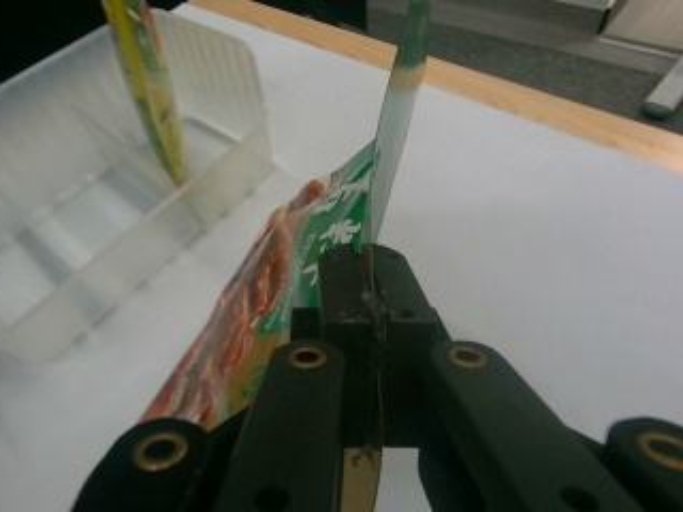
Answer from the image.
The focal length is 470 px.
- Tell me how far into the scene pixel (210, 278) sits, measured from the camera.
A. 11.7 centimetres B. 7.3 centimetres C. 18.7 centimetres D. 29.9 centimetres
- D.
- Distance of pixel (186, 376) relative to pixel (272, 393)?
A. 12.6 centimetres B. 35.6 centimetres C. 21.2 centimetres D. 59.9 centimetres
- C.
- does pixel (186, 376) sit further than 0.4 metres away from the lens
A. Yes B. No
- B.
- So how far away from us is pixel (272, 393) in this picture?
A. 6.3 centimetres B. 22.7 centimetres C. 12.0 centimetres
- A.
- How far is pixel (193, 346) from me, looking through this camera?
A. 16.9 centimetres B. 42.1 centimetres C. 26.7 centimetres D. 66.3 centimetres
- C.
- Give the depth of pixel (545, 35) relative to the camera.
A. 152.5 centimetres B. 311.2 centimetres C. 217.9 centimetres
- A.
